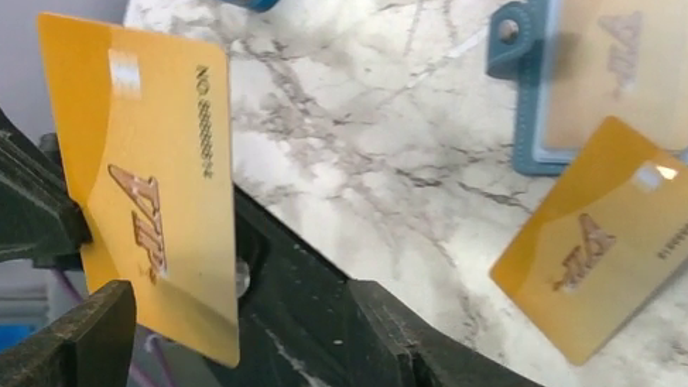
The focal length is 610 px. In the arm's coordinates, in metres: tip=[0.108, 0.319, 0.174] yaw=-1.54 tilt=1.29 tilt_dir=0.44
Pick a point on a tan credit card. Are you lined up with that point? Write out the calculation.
Tan credit card: at (137, 82)
Going straight down, the gripper lands at: (240, 292)
Offset right in the picture ~ 0.008 m (as if seen from straight overhead; perspective puts the point's pixel left of the landing spot)
Offset up in the picture ~ 0.043 m
Picture right, in the arm's axes = (cos(yaw), sin(yaw)) = (cos(-1.54), sin(-1.54)) = (0.031, -1.000)
Picture up, in the arm's axes = (-sin(yaw), cos(yaw)) = (1.000, 0.031)
Move = offset right * picture right + offset up * picture up = 0.008 * (0.031, -1.000) + 0.043 * (1.000, 0.031) = (0.043, -0.007) m
Goal = tip + move = (0.108, 0.319) + (0.043, -0.007) = (0.151, 0.312) m
Distance to move = sqrt(0.043**2 + (-0.007)**2) = 0.044 m
Lined up (within 0.02 m)? 0.044 >= 0.02, so no
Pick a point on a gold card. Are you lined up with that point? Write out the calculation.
Gold card: at (632, 209)
Going straight down, the gripper lands at: (240, 292)
Offset right in the picture ~ 0.030 m
Offset up in the picture ~ 0.034 m
Picture right, in the arm's axes = (cos(yaw), sin(yaw)) = (cos(-1.54), sin(-1.54)) = (0.031, -1.000)
Picture up, in the arm's axes = (-sin(yaw), cos(yaw)) = (1.000, 0.031)
Move = offset right * picture right + offset up * picture up = 0.030 * (0.031, -1.000) + 0.034 * (1.000, 0.031) = (0.035, -0.029) m
Goal = tip + move = (0.108, 0.319) + (0.035, -0.029) = (0.143, 0.290) m
Distance to move = sqrt(0.035**2 + (-0.029)**2) = 0.045 m
Lined up (within 0.02 m)? 0.045 >= 0.02, so no
